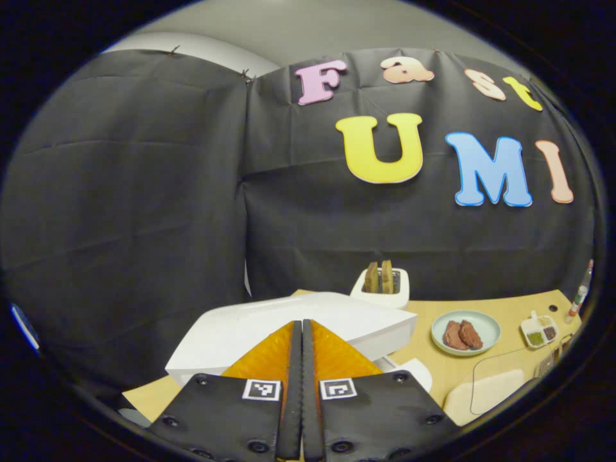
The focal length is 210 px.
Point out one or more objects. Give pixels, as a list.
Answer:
- white rice cooker [264, 323]

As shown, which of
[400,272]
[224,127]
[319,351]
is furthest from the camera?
[224,127]

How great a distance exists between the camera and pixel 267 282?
39.80 inches

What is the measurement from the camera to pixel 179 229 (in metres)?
0.725

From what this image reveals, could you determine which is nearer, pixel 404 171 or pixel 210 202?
pixel 404 171

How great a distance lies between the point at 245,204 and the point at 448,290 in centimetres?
104.9

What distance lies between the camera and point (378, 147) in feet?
2.255

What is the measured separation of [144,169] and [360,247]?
909mm

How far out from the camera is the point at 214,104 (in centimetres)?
81.2

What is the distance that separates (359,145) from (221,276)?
902mm

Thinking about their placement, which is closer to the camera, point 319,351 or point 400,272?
point 319,351

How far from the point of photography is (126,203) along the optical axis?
1.678ft

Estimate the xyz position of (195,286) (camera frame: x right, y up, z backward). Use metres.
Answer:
(-0.493, -0.277, -0.773)

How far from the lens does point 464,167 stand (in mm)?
523

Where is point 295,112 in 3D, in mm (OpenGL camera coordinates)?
(-54, 669, -861)

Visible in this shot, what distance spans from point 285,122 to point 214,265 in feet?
2.827

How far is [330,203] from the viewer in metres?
0.805

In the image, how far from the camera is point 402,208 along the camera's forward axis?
668 millimetres
